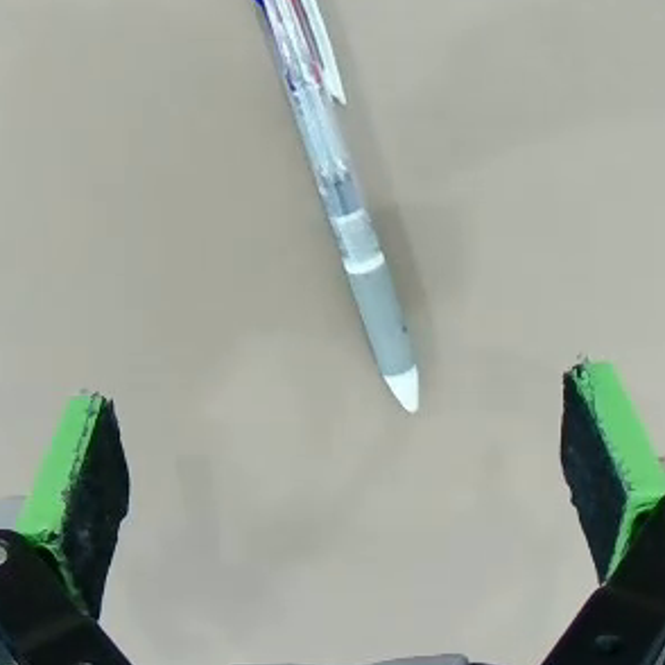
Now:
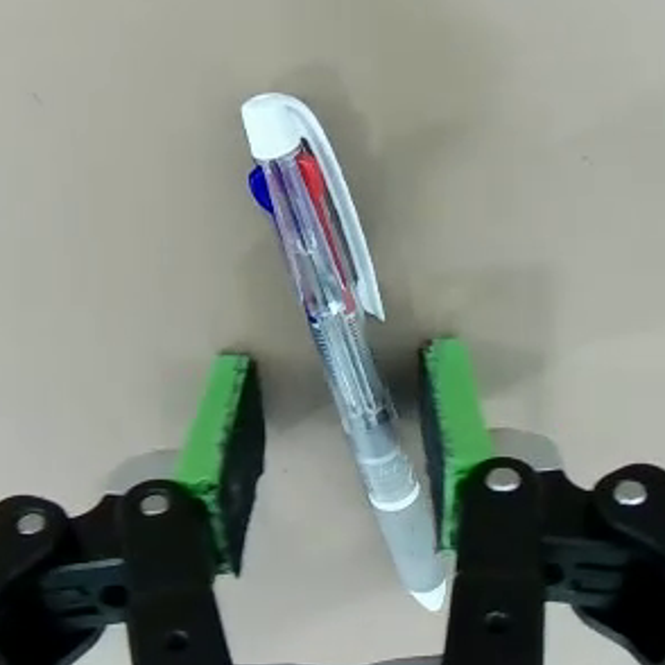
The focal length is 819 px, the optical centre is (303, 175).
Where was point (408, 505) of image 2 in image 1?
[375, 268]
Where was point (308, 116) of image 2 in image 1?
out of view
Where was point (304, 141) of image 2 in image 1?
out of view
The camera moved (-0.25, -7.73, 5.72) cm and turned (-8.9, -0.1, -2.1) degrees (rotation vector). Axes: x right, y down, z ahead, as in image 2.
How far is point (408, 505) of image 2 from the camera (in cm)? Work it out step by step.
Same point in image 1: (375, 268)
Lens distortion: too large to triangulate
Estimated depth ~ 16.2 cm
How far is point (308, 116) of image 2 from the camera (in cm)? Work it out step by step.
Same point in image 1: out of view, so can't triangulate
Estimated depth ~ 12.6 cm
